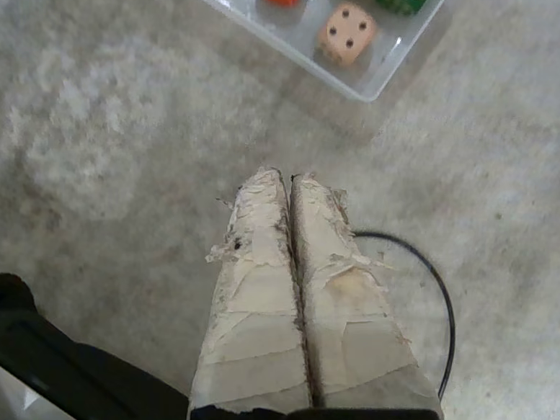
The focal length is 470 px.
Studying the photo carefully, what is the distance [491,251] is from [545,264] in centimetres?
6.6

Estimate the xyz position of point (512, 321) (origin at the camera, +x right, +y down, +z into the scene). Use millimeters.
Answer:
(272, 132, 560)

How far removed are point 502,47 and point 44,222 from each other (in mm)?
565

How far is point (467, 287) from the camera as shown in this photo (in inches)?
21.80

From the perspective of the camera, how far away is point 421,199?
0.543 metres

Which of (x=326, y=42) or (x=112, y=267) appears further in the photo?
(x=112, y=267)

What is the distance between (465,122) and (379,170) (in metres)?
0.109

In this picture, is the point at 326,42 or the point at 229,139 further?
the point at 229,139

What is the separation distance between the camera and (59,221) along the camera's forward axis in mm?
539

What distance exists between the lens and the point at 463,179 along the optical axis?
542mm

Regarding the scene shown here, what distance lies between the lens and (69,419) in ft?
1.028

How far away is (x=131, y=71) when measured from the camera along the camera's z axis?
0.524 metres

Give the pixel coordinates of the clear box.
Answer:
(380, 77)

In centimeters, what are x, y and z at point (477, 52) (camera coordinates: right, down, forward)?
(21.7, -17.5, 53.0)

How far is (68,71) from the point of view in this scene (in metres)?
0.522

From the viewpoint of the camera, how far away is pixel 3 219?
0.538m

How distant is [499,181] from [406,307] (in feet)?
0.587
